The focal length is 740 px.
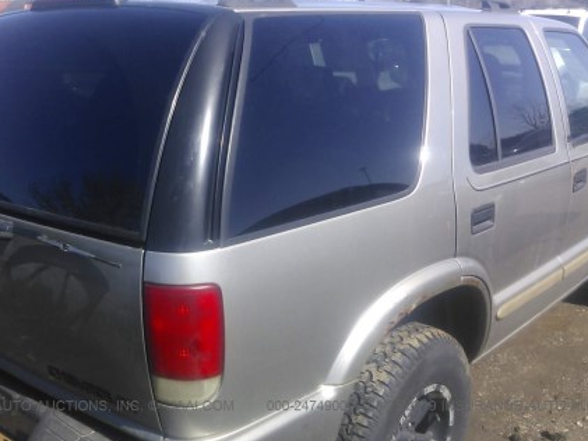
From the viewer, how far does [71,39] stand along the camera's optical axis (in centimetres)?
230

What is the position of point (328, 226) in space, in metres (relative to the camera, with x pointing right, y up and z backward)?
(0.10, -0.02, -2.14)

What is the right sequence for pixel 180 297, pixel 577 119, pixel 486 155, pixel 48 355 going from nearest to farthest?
1. pixel 180 297
2. pixel 48 355
3. pixel 486 155
4. pixel 577 119

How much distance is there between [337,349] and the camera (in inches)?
87.3

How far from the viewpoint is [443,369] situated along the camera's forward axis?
2.65 metres

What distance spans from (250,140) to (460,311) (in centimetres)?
142

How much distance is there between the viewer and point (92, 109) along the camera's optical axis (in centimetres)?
209

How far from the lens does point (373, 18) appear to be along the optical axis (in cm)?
259

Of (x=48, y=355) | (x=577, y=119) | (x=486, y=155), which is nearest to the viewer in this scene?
(x=48, y=355)

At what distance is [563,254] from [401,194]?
154 centimetres

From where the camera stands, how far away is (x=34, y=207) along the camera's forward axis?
211 centimetres

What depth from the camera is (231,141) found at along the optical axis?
1948mm

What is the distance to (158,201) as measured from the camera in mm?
1870

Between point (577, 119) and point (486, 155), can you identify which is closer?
point (486, 155)

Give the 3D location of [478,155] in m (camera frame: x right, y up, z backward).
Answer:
(0.70, 0.25, -2.83)

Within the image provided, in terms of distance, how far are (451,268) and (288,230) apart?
0.85 metres

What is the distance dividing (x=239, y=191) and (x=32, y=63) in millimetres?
922

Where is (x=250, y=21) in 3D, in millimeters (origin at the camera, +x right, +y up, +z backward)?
(-124, 567, -2108)

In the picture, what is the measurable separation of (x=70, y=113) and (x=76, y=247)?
0.44 m

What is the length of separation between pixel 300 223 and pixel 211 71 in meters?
0.48

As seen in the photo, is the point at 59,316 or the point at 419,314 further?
the point at 419,314

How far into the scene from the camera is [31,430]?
2184mm

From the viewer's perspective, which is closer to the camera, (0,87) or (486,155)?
(0,87)
